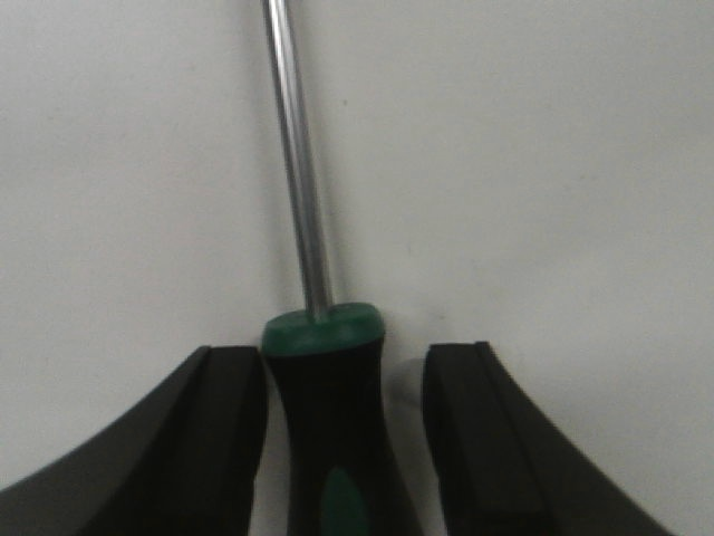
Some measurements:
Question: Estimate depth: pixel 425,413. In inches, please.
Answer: About 4.3 inches.

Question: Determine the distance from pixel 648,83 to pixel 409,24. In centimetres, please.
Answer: About 5.5 centimetres.

